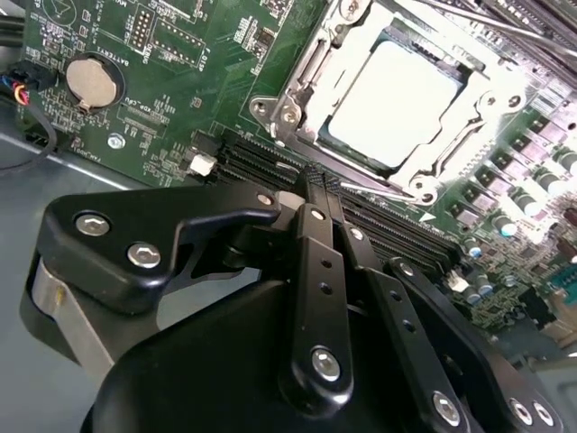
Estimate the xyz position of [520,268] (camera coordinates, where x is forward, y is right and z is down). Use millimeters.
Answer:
(206, 136, 31)

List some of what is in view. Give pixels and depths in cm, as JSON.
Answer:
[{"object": "cpu", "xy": [389, 104], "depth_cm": 14.5}]

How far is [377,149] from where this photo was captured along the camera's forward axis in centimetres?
15.7

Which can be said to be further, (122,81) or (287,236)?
(122,81)

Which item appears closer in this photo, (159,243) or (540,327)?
(159,243)

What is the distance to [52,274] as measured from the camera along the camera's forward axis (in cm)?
7.1

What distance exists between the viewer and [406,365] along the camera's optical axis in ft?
0.231

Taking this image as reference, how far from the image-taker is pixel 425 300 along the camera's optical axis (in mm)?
104

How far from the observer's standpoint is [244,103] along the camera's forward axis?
0.155 metres

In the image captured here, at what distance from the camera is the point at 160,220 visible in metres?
0.083

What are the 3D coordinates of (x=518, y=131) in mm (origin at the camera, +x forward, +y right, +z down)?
(159, 104, -38)

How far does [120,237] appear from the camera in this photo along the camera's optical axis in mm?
73

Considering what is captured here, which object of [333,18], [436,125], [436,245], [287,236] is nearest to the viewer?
[287,236]

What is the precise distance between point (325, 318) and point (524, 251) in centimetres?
17.8

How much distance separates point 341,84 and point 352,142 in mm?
25

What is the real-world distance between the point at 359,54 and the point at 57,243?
119mm

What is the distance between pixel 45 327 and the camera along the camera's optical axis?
7.9cm

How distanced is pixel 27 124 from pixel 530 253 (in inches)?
10.43
